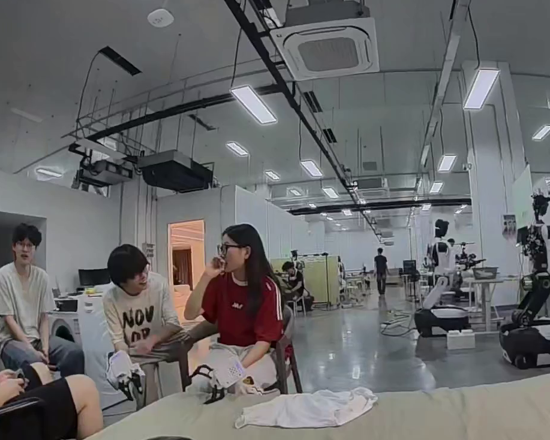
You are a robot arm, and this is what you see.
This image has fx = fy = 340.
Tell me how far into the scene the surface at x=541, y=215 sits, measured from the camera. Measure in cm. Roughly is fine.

233

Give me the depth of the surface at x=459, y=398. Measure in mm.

860

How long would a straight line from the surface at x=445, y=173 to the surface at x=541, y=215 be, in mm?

5182

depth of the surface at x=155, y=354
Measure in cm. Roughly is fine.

172

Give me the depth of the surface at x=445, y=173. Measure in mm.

7153

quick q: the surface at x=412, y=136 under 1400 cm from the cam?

yep

